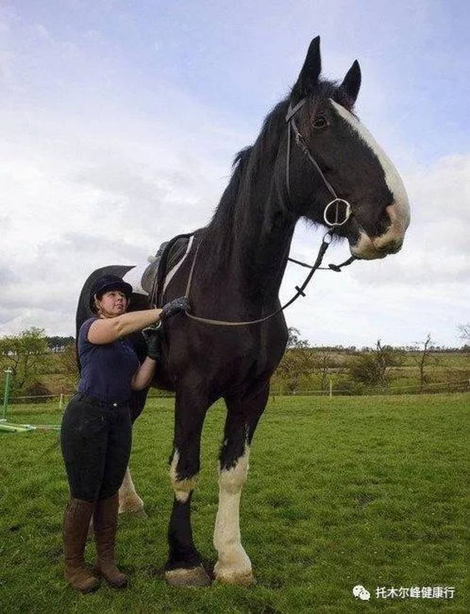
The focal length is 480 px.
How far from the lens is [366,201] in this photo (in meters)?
2.81

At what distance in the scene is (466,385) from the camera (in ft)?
116

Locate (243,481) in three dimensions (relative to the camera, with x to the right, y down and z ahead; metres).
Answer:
(0.07, 1.42, 3.92)

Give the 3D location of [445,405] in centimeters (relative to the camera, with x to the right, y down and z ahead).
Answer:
(953, 446, 2186)

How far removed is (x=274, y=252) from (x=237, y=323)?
0.60m

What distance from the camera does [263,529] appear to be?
5.02 m

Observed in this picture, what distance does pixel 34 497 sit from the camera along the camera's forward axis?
252 inches

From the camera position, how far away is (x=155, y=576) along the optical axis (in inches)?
151

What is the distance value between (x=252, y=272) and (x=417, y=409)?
61.5ft

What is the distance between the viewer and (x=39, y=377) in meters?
39.9

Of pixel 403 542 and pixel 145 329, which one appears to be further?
pixel 403 542

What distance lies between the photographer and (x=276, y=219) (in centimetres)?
347

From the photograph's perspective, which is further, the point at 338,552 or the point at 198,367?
the point at 338,552

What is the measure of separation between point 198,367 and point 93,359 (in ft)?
2.69

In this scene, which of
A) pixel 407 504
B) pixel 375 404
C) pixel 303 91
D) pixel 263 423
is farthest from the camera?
pixel 375 404

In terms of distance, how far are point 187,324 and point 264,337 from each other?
592 mm

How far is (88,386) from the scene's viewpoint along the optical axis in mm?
3574

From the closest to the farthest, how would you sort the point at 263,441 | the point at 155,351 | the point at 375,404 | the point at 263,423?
the point at 155,351, the point at 263,441, the point at 263,423, the point at 375,404

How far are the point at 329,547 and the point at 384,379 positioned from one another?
4246 centimetres

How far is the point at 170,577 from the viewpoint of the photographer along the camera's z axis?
361cm

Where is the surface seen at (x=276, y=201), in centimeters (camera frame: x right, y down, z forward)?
(29, -75, 342)

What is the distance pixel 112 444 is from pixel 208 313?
4.06 feet
